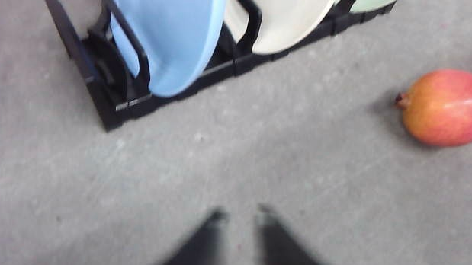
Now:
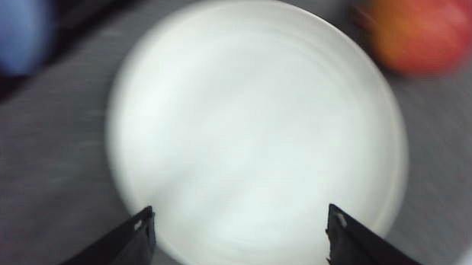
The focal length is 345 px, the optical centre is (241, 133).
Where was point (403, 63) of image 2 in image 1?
[430, 129]
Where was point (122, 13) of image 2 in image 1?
[227, 77]
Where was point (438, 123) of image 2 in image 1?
[459, 184]
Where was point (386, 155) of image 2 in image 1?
[418, 201]
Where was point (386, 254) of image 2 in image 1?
on the gripper
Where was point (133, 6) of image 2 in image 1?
[235, 74]
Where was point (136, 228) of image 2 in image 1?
on the gripper
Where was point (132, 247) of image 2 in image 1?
on the gripper
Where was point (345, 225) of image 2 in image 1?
on the gripper
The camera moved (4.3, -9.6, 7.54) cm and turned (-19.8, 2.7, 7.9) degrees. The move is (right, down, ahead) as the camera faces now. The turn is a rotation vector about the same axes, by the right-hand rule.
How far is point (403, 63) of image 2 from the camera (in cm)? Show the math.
Match in image 1: (430, 129)
Lens distortion: small
With the camera's turn undone = (430, 129) rotated by (19.8, -2.7, -7.9) degrees = (412, -21)
Parallax in y = -21 - 63 = -84 px
Pixels from centre = -21 - 133 = -154 px
Depth = (focal length · move down - pixels from centre · move ahead) / parallax = (345 · (-9.6) - (-154) · 7.54) / (-84) = (-3312 - (-1161.16)) / (-84) = -2150.84 / (-84) = 25.6 cm
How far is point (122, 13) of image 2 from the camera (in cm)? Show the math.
Match in image 1: (227, 77)
Lens distortion: small
With the camera's turn undone = (227, 77) rotated by (19.8, -2.7, -7.9) degrees = (190, -54)
Parallax in x = 190 - 122 = 68 px
Pixels from centre = 190 - 241 = -51 px
Depth = (focal length · move right - pixels from centre · move ahead) / parallax = (345 · 4.3 - (-51) · 7.54) / 68 = (1483.5 - (-384.54)) / 68 = 1868.04 / 68 = 27.5 cm
